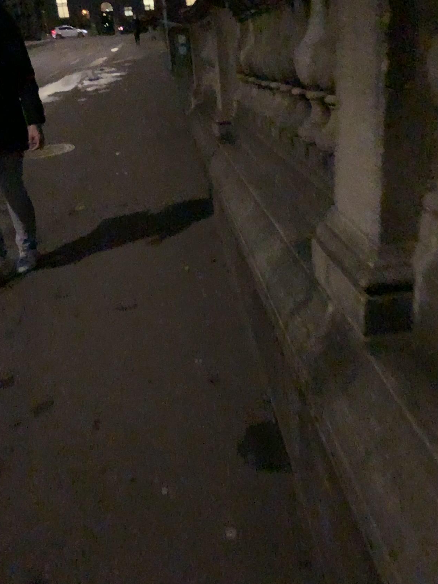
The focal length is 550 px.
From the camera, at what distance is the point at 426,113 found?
100 centimetres

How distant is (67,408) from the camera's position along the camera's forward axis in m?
2.18

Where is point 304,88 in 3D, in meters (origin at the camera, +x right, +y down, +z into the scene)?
(0.35, -0.84, 2.24)

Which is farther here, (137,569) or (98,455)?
(98,455)

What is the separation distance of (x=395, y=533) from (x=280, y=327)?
829mm

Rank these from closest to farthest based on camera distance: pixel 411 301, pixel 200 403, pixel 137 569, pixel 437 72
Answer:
pixel 437 72 → pixel 411 301 → pixel 137 569 → pixel 200 403

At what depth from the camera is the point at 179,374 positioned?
2.29m

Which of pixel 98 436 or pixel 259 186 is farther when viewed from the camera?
pixel 259 186

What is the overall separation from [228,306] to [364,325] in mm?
1563

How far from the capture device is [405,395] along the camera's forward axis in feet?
3.33

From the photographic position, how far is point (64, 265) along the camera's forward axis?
3.50 metres

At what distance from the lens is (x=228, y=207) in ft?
9.11

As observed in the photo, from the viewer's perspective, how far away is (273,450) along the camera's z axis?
186cm

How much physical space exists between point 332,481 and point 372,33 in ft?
2.99

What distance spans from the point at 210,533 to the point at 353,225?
37.7 inches

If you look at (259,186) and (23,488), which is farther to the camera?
(259,186)

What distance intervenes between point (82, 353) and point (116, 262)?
3.38ft

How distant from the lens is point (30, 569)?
1.55 meters

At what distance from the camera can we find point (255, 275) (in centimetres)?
202

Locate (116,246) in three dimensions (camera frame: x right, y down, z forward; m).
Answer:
(-0.68, -0.30, 3.69)

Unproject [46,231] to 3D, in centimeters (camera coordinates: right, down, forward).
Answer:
(-127, -45, 409)

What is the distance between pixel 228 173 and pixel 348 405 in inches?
92.6

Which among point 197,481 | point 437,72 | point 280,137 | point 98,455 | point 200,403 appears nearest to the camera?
point 437,72
